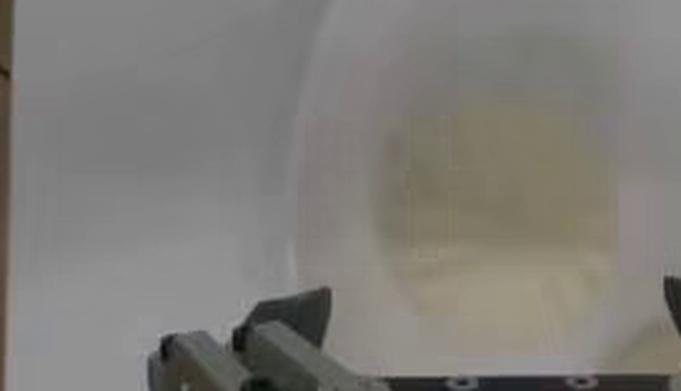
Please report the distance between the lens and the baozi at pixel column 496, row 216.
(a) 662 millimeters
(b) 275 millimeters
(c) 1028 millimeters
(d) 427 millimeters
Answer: b
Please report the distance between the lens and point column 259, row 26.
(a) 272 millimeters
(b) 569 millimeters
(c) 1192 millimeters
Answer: a
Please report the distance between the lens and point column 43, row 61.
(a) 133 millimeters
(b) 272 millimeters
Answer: b
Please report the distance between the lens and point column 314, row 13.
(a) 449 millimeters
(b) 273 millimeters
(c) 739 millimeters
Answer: b
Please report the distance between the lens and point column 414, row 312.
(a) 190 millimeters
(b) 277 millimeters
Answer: b
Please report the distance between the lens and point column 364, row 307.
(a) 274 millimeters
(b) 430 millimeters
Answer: a
